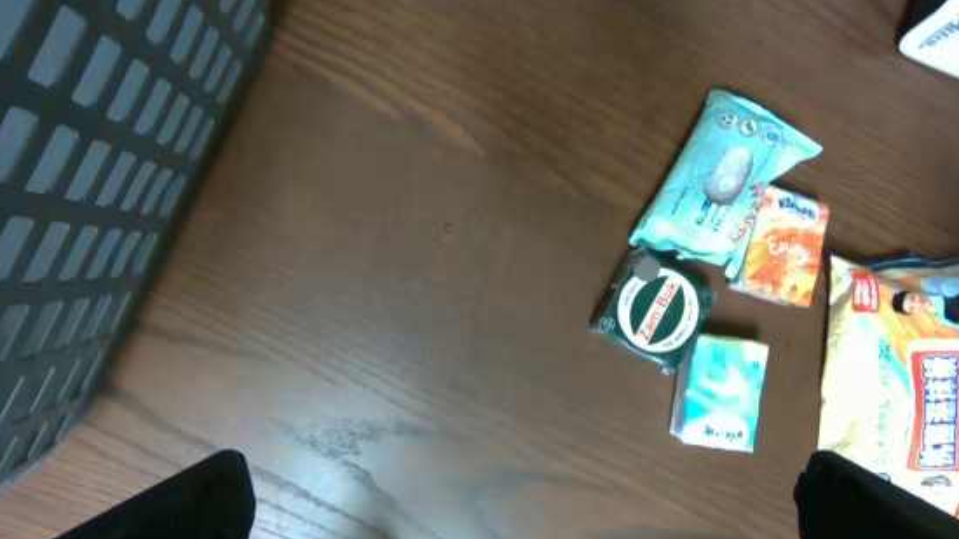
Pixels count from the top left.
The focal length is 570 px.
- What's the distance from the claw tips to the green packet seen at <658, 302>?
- 0.298 meters.
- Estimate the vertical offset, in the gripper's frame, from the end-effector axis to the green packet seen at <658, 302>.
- Down: 0.104 meters.
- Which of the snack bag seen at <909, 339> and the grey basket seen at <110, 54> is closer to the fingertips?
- The grey basket.
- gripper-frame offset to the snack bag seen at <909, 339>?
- Right: 0.281 meters, down: 0.141 meters and forward: 0.278 meters.
